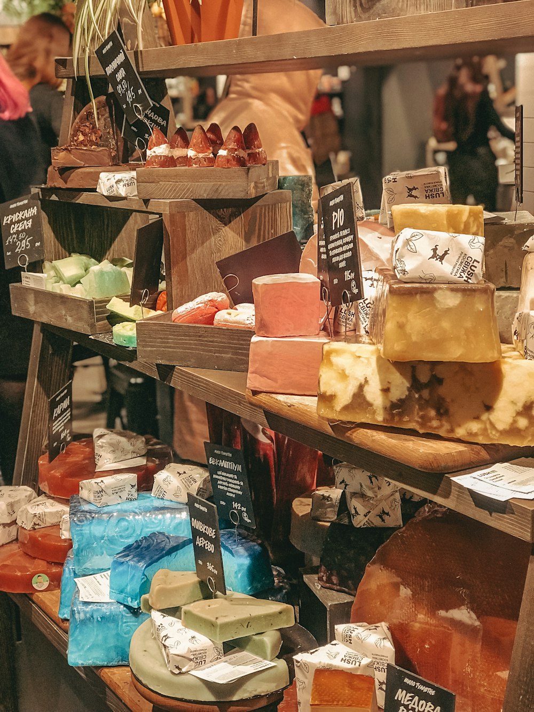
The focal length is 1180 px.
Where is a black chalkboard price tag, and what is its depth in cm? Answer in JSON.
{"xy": [342, 245], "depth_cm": 146.7}
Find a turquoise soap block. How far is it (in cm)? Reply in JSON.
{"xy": [119, 527], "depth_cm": 196.5}
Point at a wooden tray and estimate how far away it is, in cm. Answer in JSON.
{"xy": [208, 182], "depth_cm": 178.9}
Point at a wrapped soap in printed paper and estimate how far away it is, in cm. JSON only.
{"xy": [438, 257], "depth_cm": 131.7}
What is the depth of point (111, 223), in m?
2.37
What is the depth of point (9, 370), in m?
2.83
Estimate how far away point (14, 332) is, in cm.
279.2
